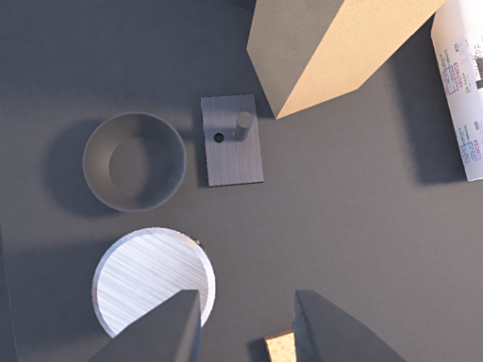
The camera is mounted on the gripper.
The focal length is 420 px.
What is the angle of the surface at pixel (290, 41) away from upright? 0 deg
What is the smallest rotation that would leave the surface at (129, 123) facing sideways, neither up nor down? 26 deg
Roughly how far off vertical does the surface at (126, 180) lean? 90 deg
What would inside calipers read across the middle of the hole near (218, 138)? 0.9 cm
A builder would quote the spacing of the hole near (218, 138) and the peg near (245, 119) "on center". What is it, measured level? 1.9 cm
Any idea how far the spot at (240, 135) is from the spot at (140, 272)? 14.7 cm
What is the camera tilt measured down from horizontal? 81 deg
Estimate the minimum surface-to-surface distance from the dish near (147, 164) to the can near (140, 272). 1.8 cm
